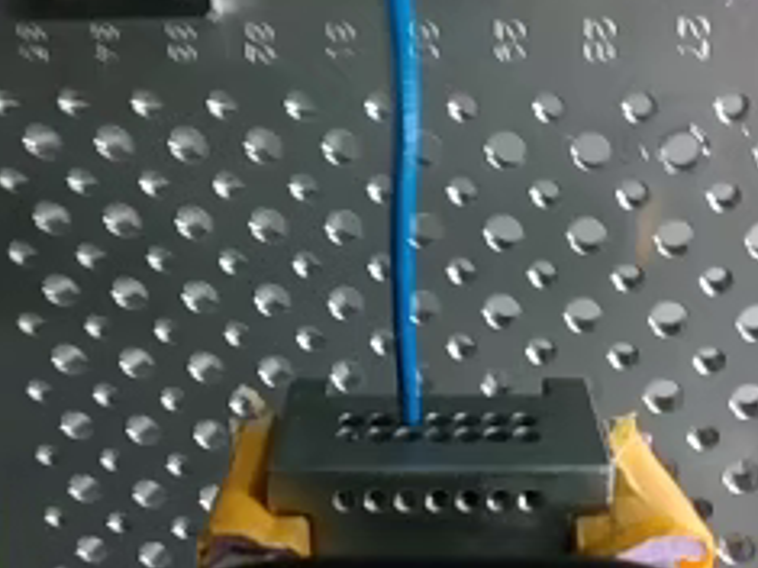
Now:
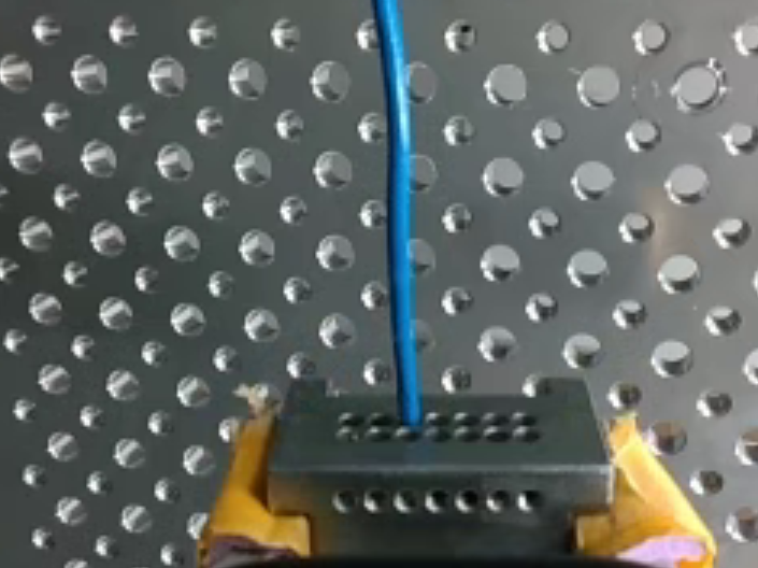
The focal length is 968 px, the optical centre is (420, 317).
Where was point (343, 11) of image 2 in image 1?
[353, 83]
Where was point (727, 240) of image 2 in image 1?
[711, 287]
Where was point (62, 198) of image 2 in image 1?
[87, 256]
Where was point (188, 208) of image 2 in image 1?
[206, 264]
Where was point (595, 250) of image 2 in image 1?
[590, 297]
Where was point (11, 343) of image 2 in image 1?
[35, 392]
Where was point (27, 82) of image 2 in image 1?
[53, 150]
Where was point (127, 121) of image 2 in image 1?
[149, 185]
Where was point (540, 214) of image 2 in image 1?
[538, 266]
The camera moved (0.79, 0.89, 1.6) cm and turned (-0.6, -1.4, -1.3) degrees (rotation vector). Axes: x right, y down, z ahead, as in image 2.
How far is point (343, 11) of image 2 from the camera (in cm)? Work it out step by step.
Match in image 1: (353, 83)
Lens distortion: small
With the camera's turn undone = (353, 83) rotated by (0.6, 1.4, 1.3) degrees = (382, 71)
Parallax in y = 71 - 11 = 60 px
Pixels from centre = 71 - 317 = -246 px
Depth = (focal length * move down - pixels from centre * move ahead) / parallax = (968 * 0.89 - (-246) * 1.6) / 60 = (861.52 - (-393.6)) / 60 = 1255.12 / 60 = 20.9 cm
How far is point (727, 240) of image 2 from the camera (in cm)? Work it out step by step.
Match in image 1: (711, 287)
Lens distortion: small
With the camera's turn undone = (711, 287) rotated by (0.6, 1.4, 1.3) degrees = (738, 284)
Parallax in y = 284 - 240 = 44 px
Pixels from centre = 284 - 317 = -33 px
Depth = (focal length * move down - pixels from centre * move ahead) / parallax = (968 * 0.89 - (-33) * 1.6) / 44 = (861.52 - (-52.8)) / 44 = 914.32 / 44 = 20.8 cm
